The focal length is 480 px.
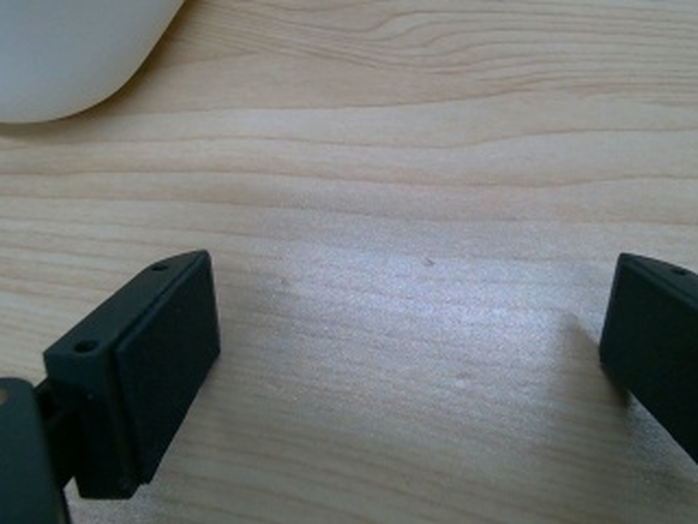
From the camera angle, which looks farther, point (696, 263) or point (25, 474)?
point (696, 263)

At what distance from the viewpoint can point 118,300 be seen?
72 mm

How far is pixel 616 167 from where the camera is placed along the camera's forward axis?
4.70 inches

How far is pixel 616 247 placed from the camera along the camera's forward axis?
0.358 feet

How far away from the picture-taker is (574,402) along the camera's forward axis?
0.308 ft

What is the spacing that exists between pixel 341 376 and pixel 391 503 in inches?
1.00

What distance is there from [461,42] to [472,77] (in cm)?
1.5

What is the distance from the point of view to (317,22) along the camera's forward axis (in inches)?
5.78

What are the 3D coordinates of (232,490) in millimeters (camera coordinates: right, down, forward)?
(-22, 43, 90)

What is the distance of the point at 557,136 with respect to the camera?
0.124 meters

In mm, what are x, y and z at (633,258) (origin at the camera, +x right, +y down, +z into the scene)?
(50, -1, 81)

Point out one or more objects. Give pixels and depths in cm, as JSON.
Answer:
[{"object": "white bin", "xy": [29, 55], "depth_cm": 10.6}]

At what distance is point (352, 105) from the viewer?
0.131 meters

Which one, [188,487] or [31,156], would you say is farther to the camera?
[31,156]

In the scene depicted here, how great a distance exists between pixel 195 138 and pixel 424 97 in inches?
2.50

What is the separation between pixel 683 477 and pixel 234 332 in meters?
0.094

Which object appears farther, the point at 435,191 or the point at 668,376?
the point at 435,191

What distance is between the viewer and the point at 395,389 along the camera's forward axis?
96 millimetres
